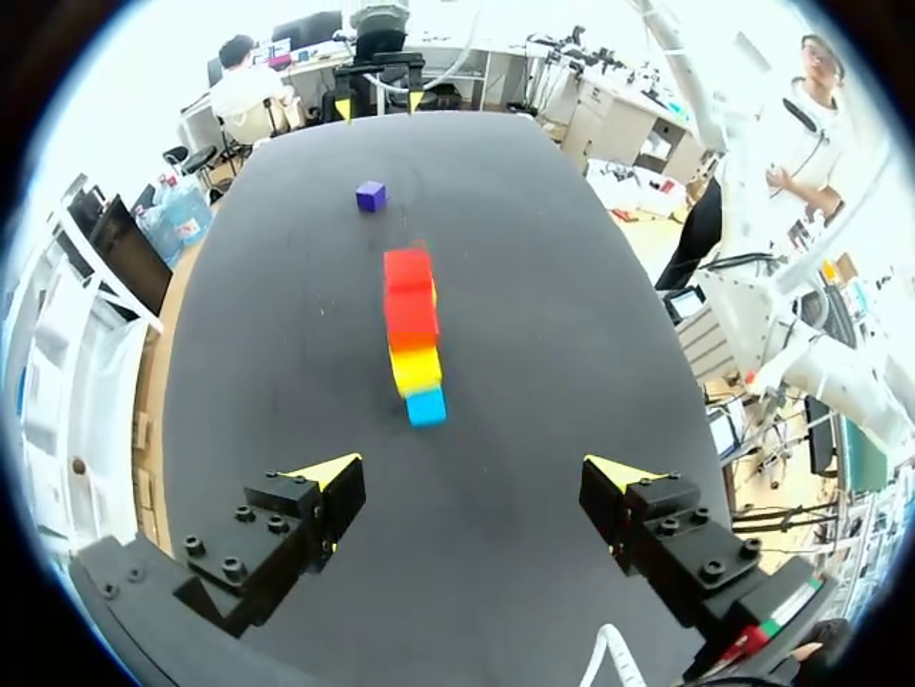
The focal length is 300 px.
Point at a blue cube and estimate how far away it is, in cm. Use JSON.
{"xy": [426, 411], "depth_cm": 24.3}
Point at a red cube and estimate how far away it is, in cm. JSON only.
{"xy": [411, 318], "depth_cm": 17.6}
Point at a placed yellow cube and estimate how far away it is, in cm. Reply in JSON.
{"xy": [418, 371], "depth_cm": 19.3}
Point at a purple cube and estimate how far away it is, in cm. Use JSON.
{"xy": [369, 193], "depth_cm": 34.5}
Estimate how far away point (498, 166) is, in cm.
45.8
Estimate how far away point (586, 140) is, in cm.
155.6
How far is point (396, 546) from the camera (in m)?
0.214
